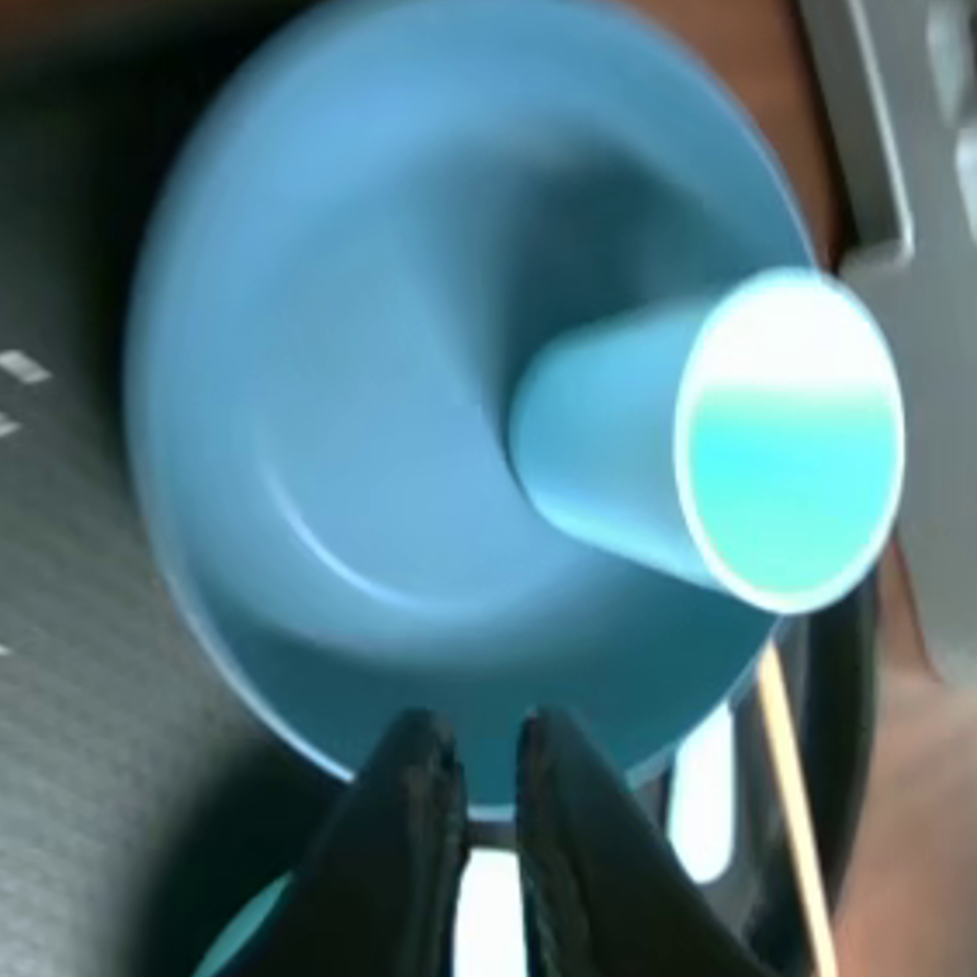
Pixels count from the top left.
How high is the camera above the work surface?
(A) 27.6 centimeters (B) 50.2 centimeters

A

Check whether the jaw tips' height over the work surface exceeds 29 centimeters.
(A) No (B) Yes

A

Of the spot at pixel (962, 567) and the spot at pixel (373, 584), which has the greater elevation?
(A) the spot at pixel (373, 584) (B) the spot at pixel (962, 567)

B

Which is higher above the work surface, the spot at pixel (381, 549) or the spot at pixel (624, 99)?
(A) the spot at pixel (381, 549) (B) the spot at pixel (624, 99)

B

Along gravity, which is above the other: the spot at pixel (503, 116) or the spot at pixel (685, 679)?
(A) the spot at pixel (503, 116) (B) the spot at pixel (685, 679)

B

